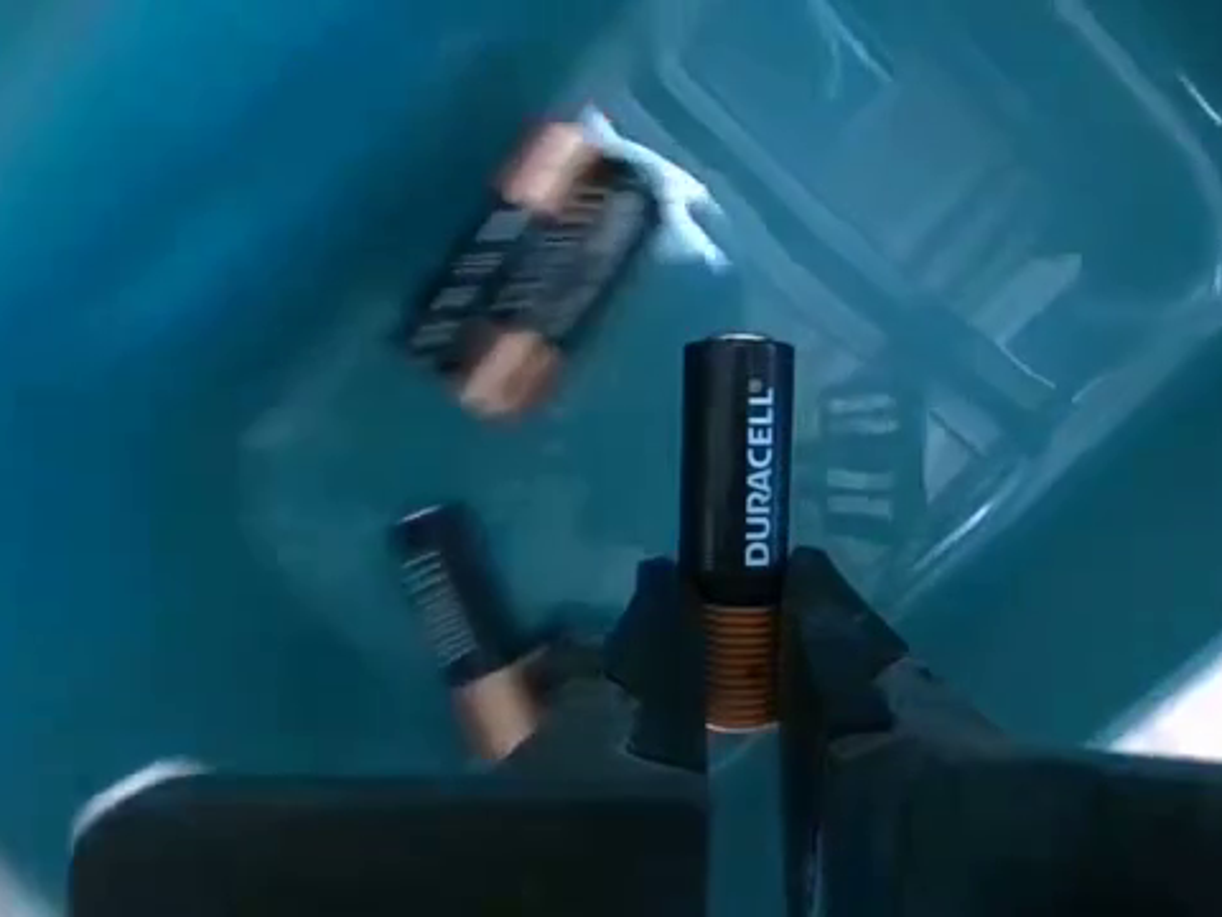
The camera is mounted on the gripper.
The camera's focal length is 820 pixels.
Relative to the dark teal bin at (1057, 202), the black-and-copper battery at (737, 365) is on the left in the image.
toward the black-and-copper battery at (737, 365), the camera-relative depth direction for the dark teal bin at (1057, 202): closer
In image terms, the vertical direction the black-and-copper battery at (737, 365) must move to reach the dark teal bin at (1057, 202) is up.
